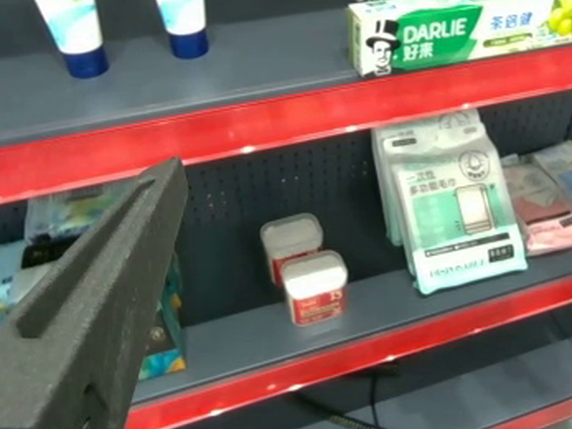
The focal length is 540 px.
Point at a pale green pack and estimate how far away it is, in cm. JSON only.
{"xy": [464, 245], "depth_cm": 81.7}
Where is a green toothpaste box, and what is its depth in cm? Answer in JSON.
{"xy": [412, 33], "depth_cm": 45.4}
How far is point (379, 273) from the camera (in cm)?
86.7
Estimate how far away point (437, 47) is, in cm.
46.9
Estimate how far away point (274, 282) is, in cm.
82.2
